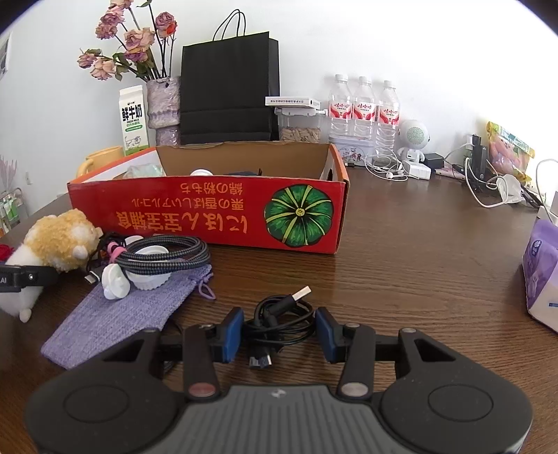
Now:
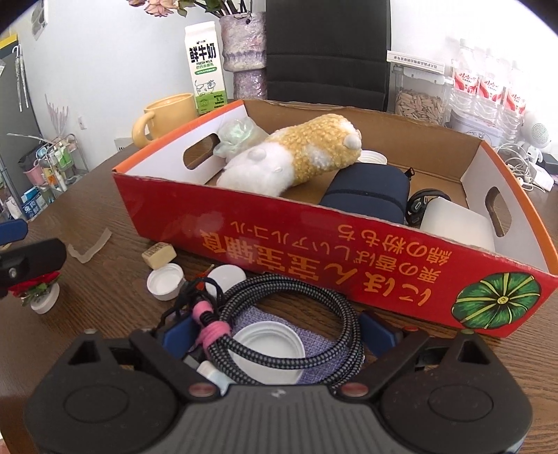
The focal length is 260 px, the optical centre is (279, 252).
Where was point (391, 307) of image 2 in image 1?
[231, 241]
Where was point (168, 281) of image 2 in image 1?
hidden
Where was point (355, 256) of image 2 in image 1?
[194, 203]
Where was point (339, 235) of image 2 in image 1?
[182, 191]
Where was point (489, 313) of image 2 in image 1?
[298, 227]
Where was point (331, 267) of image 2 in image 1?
[185, 216]
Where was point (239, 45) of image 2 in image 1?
[159, 106]
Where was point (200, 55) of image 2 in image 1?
[129, 114]
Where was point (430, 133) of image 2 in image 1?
[287, 149]
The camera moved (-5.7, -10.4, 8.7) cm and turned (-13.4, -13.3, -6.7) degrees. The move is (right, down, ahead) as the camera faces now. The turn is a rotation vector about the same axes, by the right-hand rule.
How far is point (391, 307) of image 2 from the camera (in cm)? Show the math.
Same point in image 1: (231, 241)
Lens distortion: too large to triangulate
Depth ~ 15.1 cm
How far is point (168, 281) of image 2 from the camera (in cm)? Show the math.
Same point in image 1: hidden, so can't triangulate
Depth ~ 17.6 cm
